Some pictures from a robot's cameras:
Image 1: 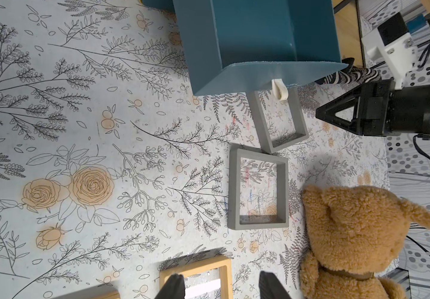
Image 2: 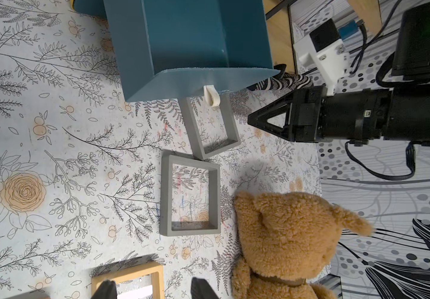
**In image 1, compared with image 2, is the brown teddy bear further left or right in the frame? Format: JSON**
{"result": "right"}

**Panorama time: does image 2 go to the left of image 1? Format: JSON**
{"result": "no"}

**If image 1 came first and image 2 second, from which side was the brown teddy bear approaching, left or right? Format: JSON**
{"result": "right"}

